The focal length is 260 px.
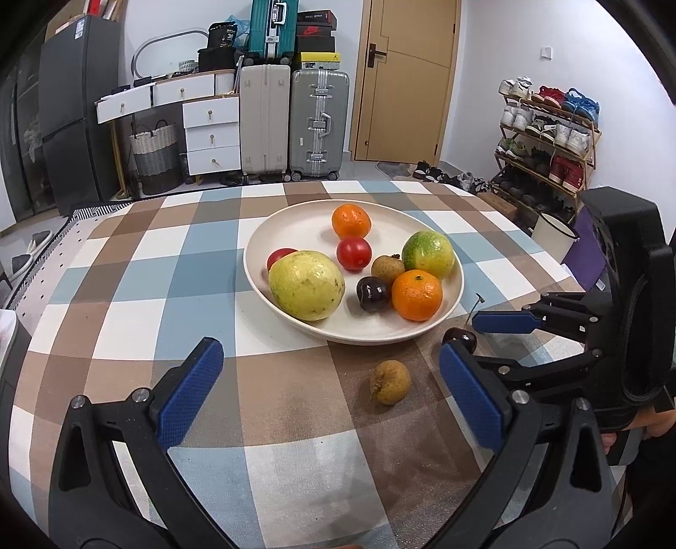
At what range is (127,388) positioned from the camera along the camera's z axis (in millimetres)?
143

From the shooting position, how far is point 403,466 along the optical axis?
5.21 inches

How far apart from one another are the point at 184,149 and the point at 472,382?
7.392ft

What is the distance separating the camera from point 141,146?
1433 mm

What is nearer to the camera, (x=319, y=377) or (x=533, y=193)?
(x=319, y=377)

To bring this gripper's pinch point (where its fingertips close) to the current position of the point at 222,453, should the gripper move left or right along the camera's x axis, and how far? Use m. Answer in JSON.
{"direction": "left", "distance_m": 0.072}

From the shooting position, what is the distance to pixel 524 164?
1.420 meters

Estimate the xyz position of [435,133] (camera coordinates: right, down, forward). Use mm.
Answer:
(1200, -1504, 2531)

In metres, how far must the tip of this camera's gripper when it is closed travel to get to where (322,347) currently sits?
0.088

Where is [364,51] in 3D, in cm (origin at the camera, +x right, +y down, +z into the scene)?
(31.4, -200.4, 181.6)

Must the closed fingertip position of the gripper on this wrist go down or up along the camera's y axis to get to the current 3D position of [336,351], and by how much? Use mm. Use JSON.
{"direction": "down", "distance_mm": 38}

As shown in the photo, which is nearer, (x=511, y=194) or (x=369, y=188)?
(x=369, y=188)

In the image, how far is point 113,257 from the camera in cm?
26.5

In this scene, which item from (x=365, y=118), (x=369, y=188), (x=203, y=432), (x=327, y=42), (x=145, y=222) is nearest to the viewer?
(x=203, y=432)

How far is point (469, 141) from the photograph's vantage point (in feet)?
7.464

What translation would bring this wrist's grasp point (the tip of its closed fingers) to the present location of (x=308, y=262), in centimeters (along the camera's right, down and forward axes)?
(-1.8, -3.6, 7.2)

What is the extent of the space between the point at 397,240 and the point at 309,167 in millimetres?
1683

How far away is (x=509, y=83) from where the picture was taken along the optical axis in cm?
124.2

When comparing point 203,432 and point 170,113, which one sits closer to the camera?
point 203,432

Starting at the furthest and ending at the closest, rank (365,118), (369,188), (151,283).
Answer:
(365,118), (369,188), (151,283)

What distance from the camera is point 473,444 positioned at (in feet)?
0.465

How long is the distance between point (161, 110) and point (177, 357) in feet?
7.147

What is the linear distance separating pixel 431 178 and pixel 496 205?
2.740 feet

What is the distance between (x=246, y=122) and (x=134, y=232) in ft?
5.227

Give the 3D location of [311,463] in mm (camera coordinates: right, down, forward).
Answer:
(-13, 130, 133)

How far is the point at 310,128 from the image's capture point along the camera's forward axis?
166.1 cm

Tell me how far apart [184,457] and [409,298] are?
21.8 centimetres
